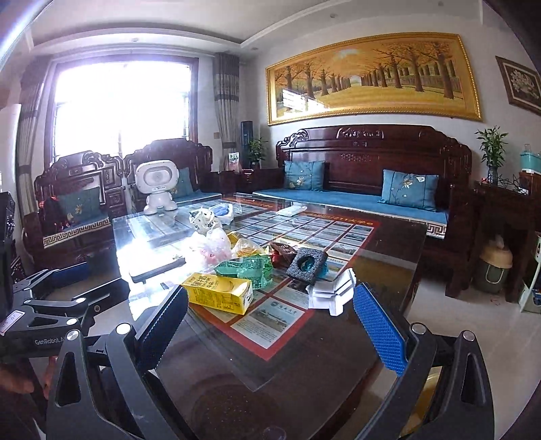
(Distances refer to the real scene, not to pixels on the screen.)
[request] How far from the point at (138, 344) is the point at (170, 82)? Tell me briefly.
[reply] approx 305.3 cm
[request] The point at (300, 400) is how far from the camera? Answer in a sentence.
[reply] The camera is 16.7 cm from the point at (300, 400).
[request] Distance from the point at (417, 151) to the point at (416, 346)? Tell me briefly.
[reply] 188.7 cm
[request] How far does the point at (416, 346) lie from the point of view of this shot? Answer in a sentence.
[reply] It's roughly 5.2 cm from the lens.
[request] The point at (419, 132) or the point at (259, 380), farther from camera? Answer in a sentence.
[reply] The farther one is the point at (419, 132).
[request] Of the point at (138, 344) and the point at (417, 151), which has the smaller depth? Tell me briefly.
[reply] Closer: the point at (138, 344)
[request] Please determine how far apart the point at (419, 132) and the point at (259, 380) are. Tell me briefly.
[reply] Somewhere around 195.0 cm.
